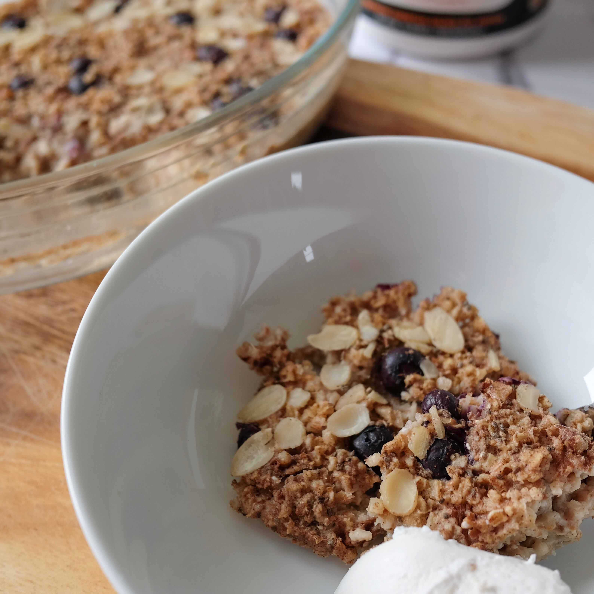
I'm about to grab the blueberry at pixel (x=399, y=368). How wide is it?
Roughly 0.013 m.
